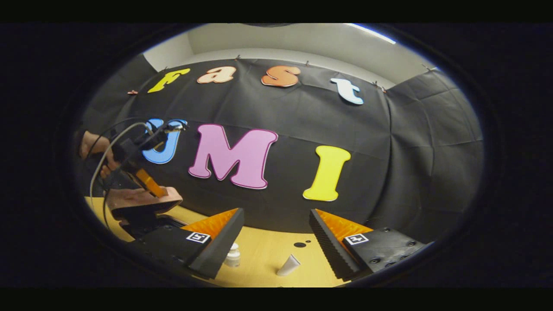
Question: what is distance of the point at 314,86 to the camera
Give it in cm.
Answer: 52.9 cm

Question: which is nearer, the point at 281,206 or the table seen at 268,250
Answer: the table seen at 268,250

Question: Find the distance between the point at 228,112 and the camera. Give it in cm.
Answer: 53.4 cm

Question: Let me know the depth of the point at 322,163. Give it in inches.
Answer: 21.8 in

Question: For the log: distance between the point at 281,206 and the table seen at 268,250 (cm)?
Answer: 24.9 cm

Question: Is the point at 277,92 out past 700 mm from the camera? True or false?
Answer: false

